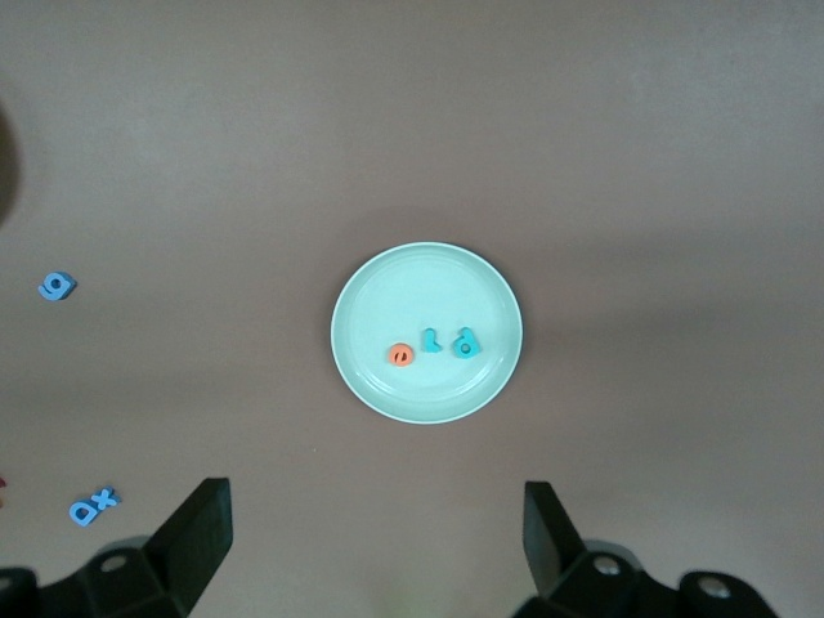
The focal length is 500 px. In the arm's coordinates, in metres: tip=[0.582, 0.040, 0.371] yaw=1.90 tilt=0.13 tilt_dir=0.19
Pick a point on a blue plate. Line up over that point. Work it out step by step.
Blue plate: at (428, 296)
Where the gripper would land: (407, 282)
Offset right in the picture ≈ 0.022 m
Offset up in the picture ≈ -0.016 m
Picture right, in the arm's axes = (cos(yaw), sin(yaw)) = (cos(1.90), sin(1.90)) = (-0.323, 0.946)
Picture up, in the arm's axes = (-sin(yaw), cos(yaw)) = (-0.946, -0.323)
Move = offset right * picture right + offset up * picture up = 0.022 * (-0.323, 0.946) + (-0.016) * (-0.946, -0.323) = (0.008, 0.026) m
New position = tip + move = (0.582, 0.040) + (0.008, 0.026) = (0.590, 0.066) m
Length of the move = sqrt(0.008^2 + 0.026^2) = 0.027 m
Lined up before the move (within 0.02 m)? 0.027 >= 0.02, so no
